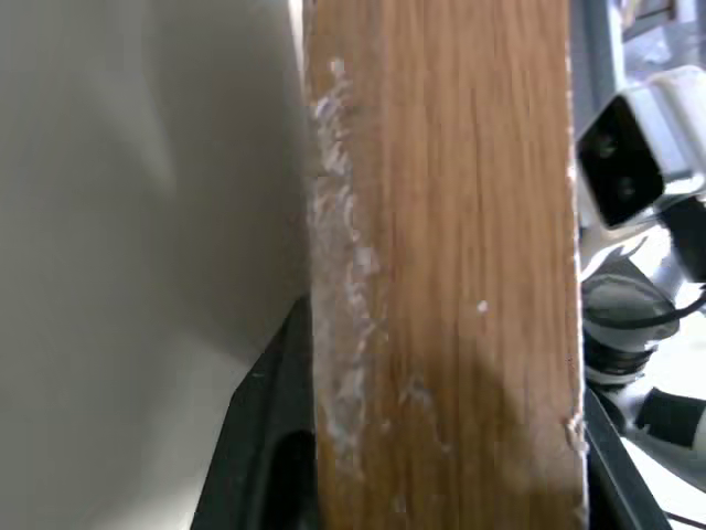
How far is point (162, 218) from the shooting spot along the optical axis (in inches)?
3.78

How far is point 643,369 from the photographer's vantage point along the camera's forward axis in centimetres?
32.5

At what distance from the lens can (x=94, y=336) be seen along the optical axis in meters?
0.079

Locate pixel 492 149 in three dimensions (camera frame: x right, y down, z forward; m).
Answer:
(0.017, -0.014, 0.053)

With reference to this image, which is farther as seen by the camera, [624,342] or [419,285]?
[624,342]

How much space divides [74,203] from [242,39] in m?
0.076

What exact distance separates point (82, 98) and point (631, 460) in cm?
11.4

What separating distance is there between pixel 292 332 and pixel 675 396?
40.0 centimetres

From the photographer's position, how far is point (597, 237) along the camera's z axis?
0.177 m

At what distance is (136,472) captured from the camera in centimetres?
8.2

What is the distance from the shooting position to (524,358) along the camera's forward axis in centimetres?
5.3

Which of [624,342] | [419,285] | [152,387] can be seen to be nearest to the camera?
[419,285]

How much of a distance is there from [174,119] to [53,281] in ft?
0.158

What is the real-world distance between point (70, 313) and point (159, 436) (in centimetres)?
3.0

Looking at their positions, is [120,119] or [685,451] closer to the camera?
[120,119]

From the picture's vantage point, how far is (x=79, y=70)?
8.4cm

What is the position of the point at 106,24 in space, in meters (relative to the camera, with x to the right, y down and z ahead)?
(-0.052, -0.051, 0.090)

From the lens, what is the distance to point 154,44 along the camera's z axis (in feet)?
0.329

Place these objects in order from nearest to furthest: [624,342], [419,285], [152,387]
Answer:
[419,285]
[152,387]
[624,342]

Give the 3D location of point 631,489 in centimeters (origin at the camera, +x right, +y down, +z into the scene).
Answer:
(3.9, 3.1, 5.9)

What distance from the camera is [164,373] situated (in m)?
0.090

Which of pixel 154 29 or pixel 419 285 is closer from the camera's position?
pixel 419 285
